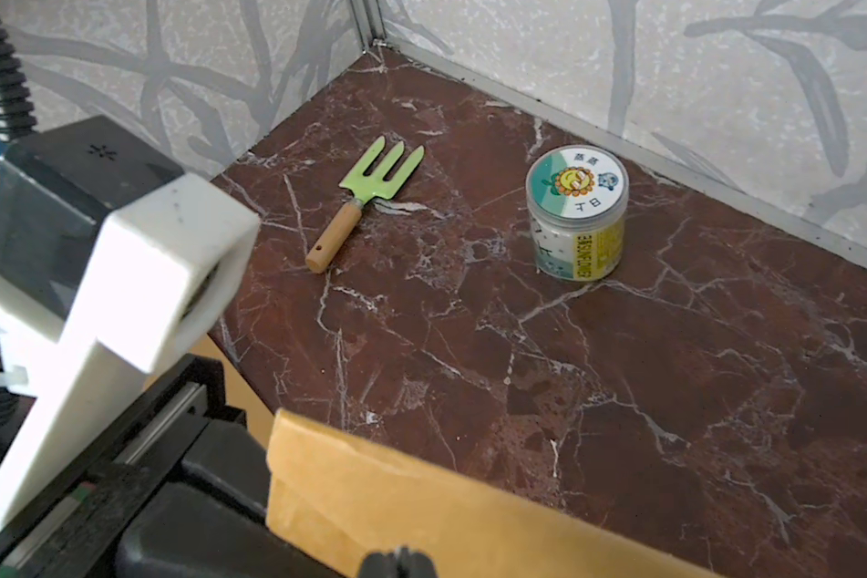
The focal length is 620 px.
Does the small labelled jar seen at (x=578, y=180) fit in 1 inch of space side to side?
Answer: no
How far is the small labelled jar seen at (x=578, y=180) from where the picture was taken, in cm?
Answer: 52.6 centimetres
